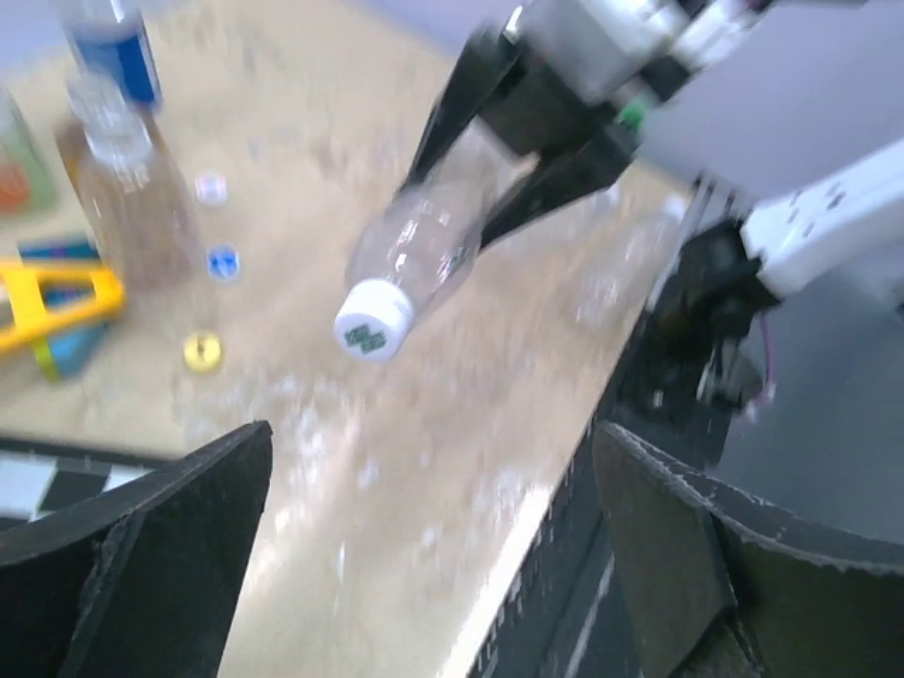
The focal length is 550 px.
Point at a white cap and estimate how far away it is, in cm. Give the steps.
Location: (375, 318)
Edges: (355, 356), (393, 285)
Size in the image = sqrt((393 - 355)^2 + (356 - 285)^2) = 81 px
Actual size: about 3.4 cm
Depth = focal length * actual size / size in the image = 550 * 3.4 / 81 = 23.1 cm
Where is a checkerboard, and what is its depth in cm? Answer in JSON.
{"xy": [45, 479], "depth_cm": 36.9}
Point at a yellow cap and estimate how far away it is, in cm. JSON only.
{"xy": [202, 349], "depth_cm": 45.7}
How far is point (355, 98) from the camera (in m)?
0.680
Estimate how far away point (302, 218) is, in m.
0.562
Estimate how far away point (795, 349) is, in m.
0.615
